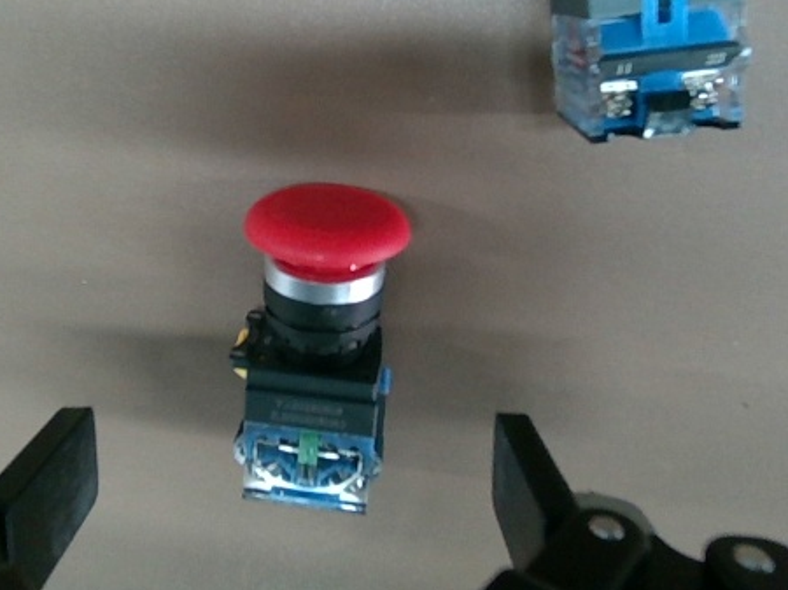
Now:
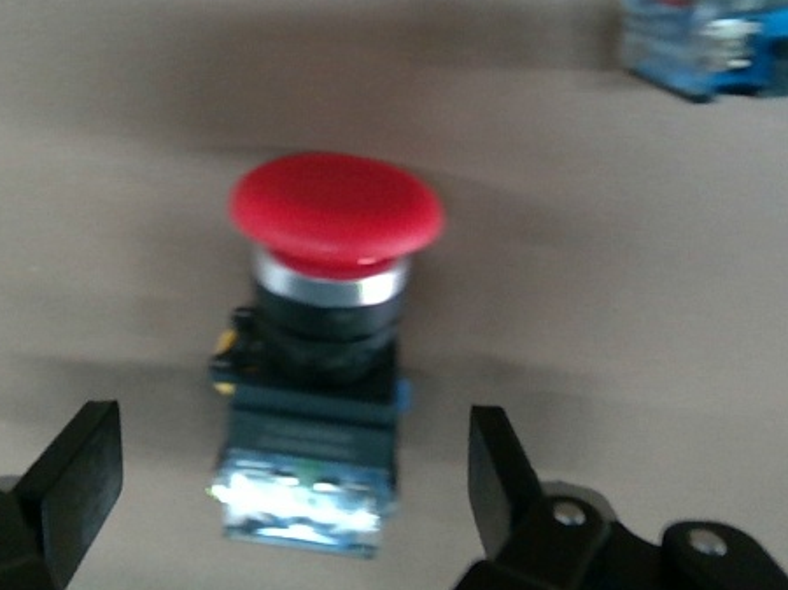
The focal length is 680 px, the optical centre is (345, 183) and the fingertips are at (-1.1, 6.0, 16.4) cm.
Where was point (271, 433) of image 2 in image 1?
[279, 408]
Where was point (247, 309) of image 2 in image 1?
[258, 311]
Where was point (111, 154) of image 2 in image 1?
[125, 161]
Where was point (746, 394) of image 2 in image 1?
[676, 376]
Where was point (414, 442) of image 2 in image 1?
[395, 402]
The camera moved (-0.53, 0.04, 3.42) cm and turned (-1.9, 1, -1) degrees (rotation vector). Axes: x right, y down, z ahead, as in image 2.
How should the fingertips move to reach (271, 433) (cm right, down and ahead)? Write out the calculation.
Same point in image 1: (279, 408)
Lens distortion: small
Corrected for the turn = (279, 408) rotated by (1.9, -1, 1) degrees = (264, 382)
Disparity in y = 382 - 433 = -51 px
Pixels from centre = 382 - 183 = 199 px
Depth = (focal length × move down - pixels from centre × move ahead) / disparity = (680 × 0.04 - 199 × 3.42) / (-51) = (27.2 - 680.58) / (-51) = -653.38 / (-51) = 12.8 cm
Right of the camera = (x - centre x) × depth / focal length = (271 - 345) × 12.8 / 680 = -1.4 cm
Down from the camera = (y - centre y) × depth / focal length = (433 - 183) × 12.8 / 680 = 4.7 cm
Offset = (right, down, depth) - fingertips = (-1.4, 4.7, 12.8) - (-1.1, 6.0, 16.4) = (-0.3, -1.3, -3.6) cm
Between the fingers? maybe
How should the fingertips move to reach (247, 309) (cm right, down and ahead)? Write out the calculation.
Same point in image 1: (258, 311)
Lens distortion: small
Corrected for the turn = (258, 311) rotated by (1.9, -1, 1) degrees = (244, 286)
Disparity in y = 286 - 309 = -23 px
Pixels from centre = 286 - 183 = 103 px
Depth = (focal length × move down - pixels from centre × move ahead) / disparity = (680 × 0.04 - 103 × 3.42) / (-23) = (27.2 - 352.26) / (-23) = -325.06 / (-23) = 14.1 cm
Right of the camera = (x - centre x) × depth / focal length = (247 - 345) × 14.1 / 680 = -2.0 cm
Down from the camera = (y - centre y) × depth / focal length = (309 - 183) × 14.1 / 680 = 2.6 cm
Offset = (right, down, depth) - fingertips = (-2.0, 2.6, 14.1) - (-1.1, 6.0, 16.4) = (-0.9, -3.4, -2.3) cm
Between the fingers? no
